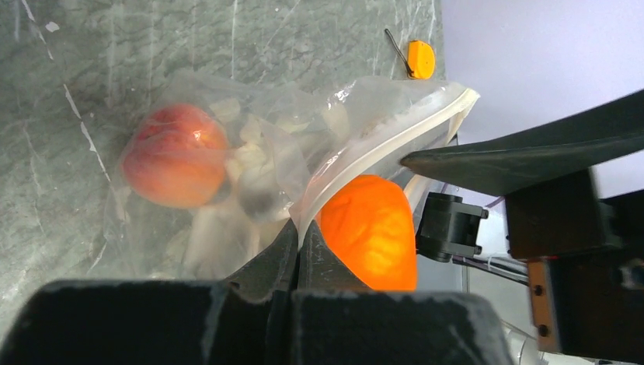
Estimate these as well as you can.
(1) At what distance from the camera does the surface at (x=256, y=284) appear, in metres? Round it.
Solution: Maybe 0.08 metres.
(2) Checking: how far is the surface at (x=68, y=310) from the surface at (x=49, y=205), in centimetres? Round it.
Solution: Around 27 centimetres, point to point.
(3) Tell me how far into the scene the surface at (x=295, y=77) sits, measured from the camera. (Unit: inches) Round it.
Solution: I'd estimate 15 inches.
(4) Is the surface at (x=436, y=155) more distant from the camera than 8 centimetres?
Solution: Yes.
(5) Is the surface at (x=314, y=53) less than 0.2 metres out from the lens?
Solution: No.
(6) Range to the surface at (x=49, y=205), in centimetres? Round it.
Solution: 24 centimetres or so.
